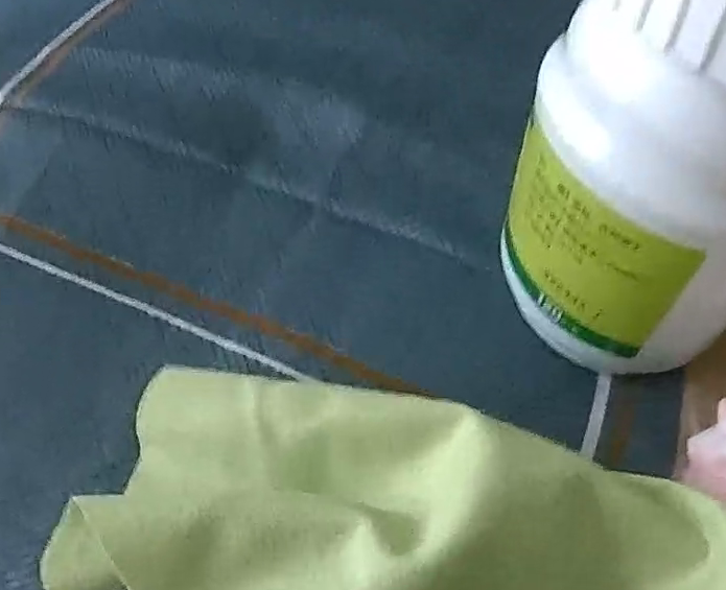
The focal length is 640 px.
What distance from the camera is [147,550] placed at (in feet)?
0.335

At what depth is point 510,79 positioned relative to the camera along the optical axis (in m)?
0.191

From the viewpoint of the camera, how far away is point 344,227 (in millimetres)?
161

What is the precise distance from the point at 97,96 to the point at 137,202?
0.173ft

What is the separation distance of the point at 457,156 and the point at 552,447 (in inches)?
3.70

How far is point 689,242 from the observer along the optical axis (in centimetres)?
9.5

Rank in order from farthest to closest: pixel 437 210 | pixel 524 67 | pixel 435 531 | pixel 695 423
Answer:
pixel 524 67
pixel 437 210
pixel 695 423
pixel 435 531

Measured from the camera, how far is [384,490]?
0.104 metres

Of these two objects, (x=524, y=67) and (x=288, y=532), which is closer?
(x=288, y=532)

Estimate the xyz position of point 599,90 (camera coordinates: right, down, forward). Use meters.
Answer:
(0.036, -0.034, 0.092)

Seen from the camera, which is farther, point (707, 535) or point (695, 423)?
point (695, 423)

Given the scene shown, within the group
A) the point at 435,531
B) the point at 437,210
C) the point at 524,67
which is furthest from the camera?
the point at 524,67

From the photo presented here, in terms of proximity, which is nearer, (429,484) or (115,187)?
(429,484)

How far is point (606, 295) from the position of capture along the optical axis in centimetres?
11.6

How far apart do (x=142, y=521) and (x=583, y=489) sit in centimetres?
7.7

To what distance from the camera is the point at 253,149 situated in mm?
174

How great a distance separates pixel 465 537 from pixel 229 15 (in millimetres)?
191

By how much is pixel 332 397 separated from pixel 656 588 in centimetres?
6.9

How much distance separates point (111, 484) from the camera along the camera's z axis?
0.123 metres

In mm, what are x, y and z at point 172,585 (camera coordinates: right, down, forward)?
(-34, 50, 101)

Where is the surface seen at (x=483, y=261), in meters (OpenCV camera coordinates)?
(0.029, -0.009, 0.155)

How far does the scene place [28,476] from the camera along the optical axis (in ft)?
0.404

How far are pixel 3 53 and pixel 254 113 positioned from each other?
0.122m
